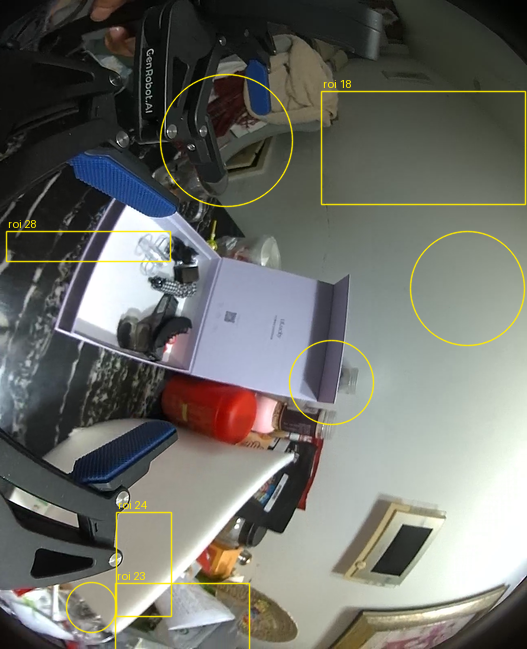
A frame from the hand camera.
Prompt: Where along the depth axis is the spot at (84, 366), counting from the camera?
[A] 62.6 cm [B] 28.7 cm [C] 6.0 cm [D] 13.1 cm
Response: B

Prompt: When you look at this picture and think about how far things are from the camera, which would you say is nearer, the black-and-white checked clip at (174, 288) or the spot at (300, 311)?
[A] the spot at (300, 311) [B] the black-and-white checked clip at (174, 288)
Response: B

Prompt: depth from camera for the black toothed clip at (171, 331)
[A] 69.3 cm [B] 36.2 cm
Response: B

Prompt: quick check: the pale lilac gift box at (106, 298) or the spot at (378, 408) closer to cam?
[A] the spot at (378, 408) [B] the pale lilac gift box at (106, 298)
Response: B

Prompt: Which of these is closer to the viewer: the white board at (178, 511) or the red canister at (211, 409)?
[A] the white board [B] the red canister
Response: A

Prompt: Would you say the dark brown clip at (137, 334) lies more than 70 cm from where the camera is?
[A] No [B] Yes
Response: A

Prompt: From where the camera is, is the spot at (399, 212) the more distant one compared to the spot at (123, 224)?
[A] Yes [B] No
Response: A

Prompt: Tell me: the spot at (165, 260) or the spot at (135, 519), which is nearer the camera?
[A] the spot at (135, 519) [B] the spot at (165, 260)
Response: A

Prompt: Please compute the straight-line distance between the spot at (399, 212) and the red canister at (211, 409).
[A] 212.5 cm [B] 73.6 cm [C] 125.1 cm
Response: B

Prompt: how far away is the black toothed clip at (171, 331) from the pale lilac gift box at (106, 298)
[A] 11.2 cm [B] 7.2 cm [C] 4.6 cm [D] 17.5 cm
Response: A

